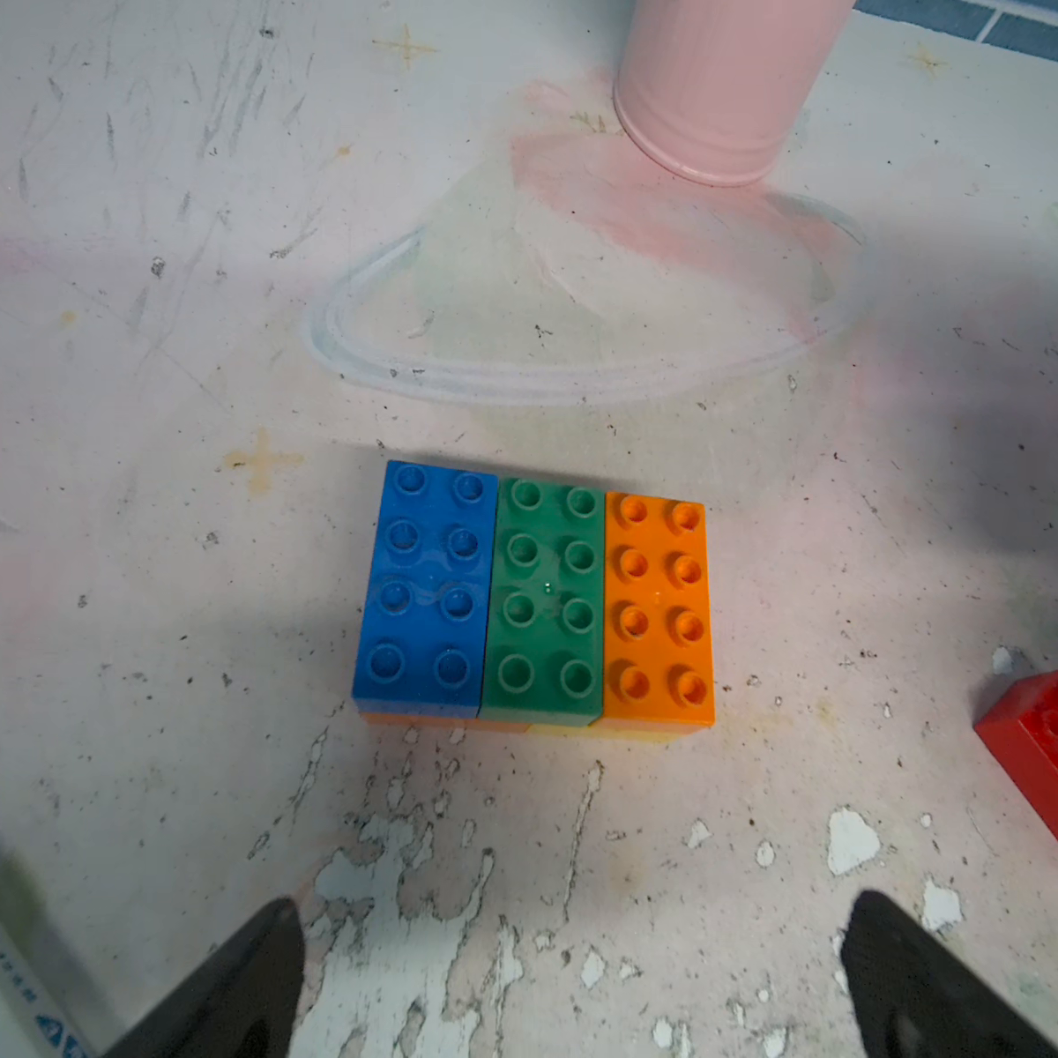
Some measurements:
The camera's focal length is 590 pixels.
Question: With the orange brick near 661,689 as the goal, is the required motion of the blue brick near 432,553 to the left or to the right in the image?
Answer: right

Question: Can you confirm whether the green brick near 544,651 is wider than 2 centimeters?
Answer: yes

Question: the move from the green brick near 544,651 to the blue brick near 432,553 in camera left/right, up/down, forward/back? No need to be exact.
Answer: 3 centimeters left, then 2 centimeters up, then 0 centimeters forward

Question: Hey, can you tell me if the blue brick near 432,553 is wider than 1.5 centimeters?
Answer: yes

